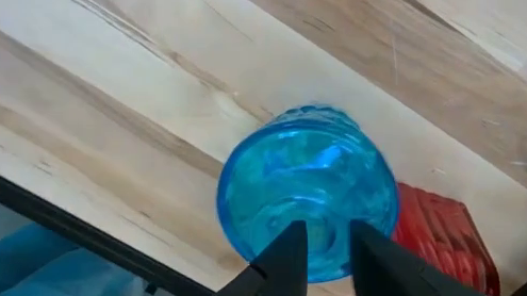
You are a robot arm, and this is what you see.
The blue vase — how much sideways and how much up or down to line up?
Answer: left: 0.008 metres; up: 0.015 metres
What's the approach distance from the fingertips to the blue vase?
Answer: around 0.015 metres
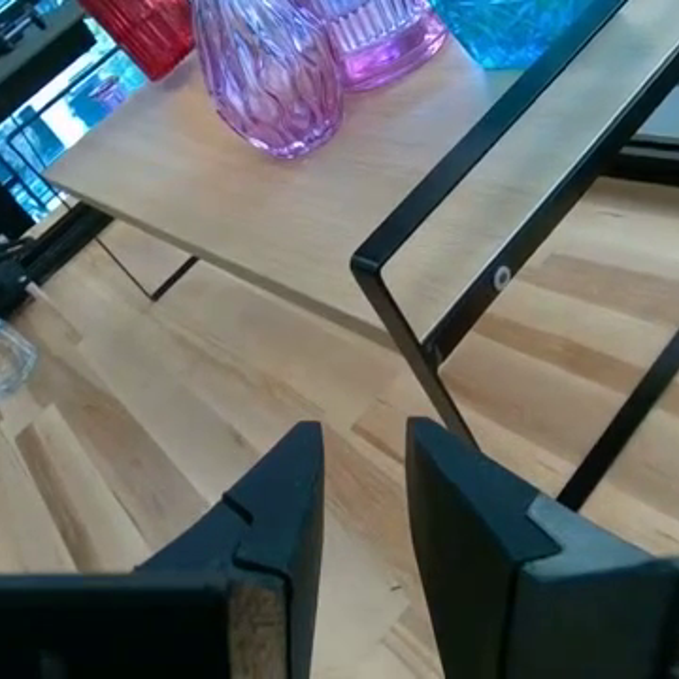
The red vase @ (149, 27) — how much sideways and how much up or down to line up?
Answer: left: 0.120 metres; up: 0.111 metres
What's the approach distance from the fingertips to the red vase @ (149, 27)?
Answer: around 0.378 metres
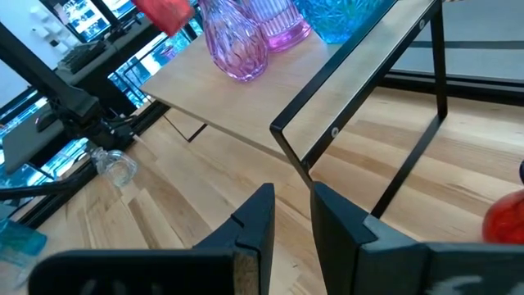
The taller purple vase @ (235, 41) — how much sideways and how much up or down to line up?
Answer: left: 0.041 metres; up: 0.062 metres
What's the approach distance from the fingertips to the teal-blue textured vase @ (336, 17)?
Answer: around 0.153 metres
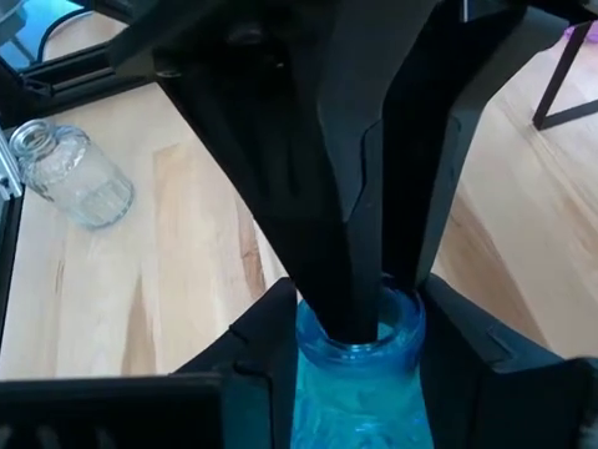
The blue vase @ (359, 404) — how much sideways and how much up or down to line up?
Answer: right: 0.000 metres; down: 0.016 metres
